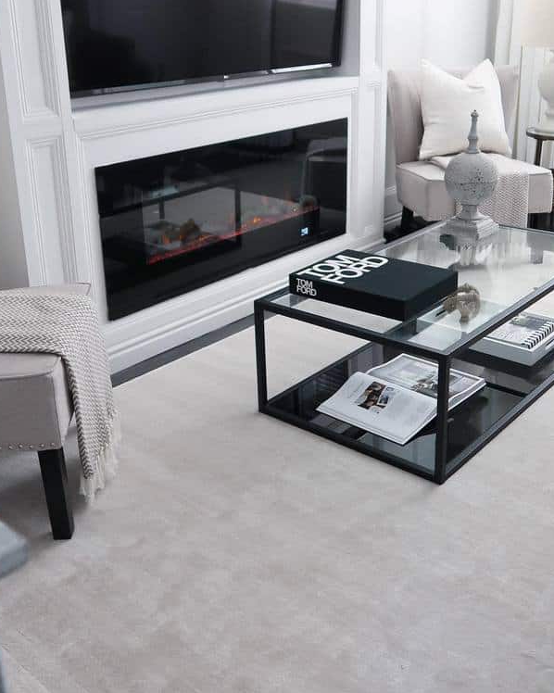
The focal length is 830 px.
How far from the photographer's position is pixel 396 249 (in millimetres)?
2907

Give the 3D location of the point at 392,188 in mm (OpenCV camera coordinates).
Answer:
(634, -868, 4555)

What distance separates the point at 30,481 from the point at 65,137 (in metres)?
1.06

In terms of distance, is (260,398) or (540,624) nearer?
(540,624)

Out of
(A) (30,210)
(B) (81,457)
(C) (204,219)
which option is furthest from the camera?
(C) (204,219)

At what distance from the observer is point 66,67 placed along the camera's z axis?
2.56 m

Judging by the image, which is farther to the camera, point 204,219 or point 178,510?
point 204,219

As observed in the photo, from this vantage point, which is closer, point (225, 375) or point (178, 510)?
point (178, 510)

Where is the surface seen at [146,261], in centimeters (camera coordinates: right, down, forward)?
(-48, -31, 304)

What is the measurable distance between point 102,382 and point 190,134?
1204mm

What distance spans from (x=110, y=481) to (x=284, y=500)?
0.49 metres

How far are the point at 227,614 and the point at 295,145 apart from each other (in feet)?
7.50

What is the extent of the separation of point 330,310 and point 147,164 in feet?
3.07

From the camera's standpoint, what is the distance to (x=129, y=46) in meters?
2.82

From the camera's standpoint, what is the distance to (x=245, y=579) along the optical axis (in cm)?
192

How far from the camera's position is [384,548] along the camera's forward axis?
2.01 metres

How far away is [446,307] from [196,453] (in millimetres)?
852

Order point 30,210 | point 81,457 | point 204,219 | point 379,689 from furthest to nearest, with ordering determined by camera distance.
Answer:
point 204,219, point 30,210, point 81,457, point 379,689

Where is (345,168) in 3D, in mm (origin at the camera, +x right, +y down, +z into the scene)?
(320, -838, 3888)

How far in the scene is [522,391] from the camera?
270 cm

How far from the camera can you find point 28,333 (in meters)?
2.03

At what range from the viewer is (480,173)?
2837 millimetres

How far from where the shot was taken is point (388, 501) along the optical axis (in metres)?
2.19
